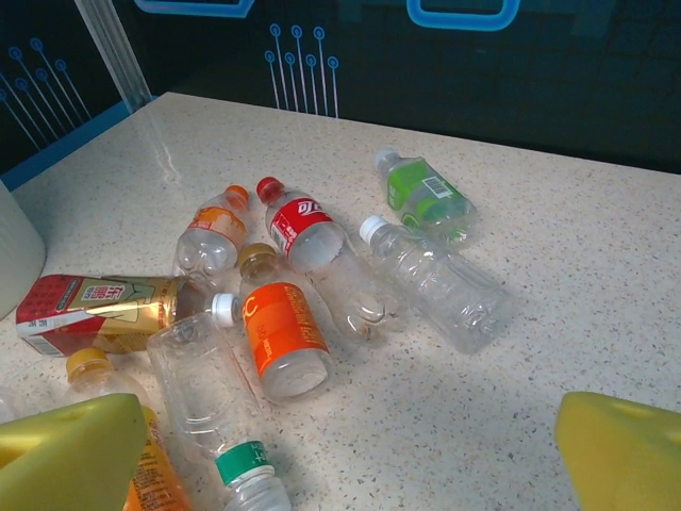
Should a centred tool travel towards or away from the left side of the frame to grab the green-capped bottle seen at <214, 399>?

towards

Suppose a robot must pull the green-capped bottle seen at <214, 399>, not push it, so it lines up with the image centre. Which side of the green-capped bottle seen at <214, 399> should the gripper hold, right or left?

right

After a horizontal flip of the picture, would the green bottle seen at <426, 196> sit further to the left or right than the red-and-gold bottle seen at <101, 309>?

left

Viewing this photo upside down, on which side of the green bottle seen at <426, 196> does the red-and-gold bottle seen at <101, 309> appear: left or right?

right

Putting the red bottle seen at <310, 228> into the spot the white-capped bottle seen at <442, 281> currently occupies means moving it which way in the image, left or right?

right

